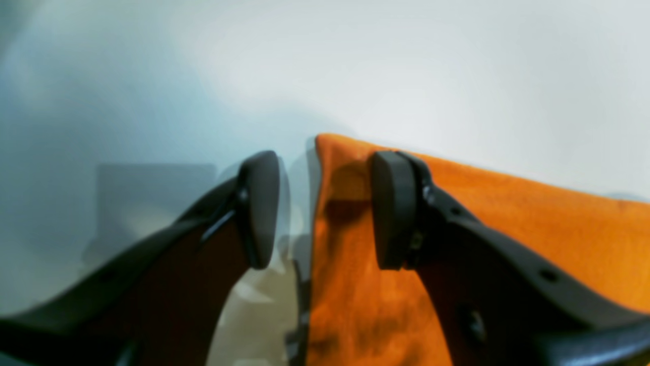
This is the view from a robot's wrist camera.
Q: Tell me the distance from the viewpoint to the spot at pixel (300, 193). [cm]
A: About 12.6 cm.
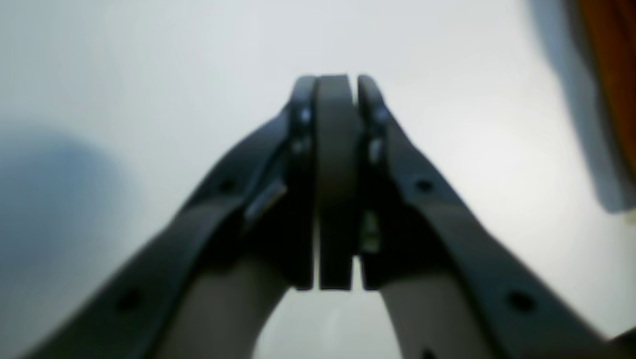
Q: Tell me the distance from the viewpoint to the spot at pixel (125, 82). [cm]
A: About 16.6 cm.
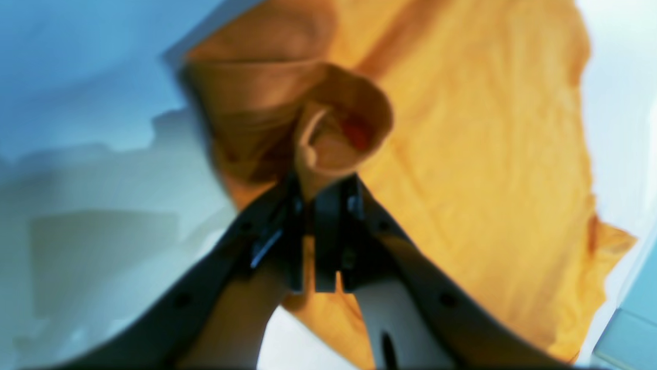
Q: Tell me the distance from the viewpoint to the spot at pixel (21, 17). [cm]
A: About 8.7 cm.
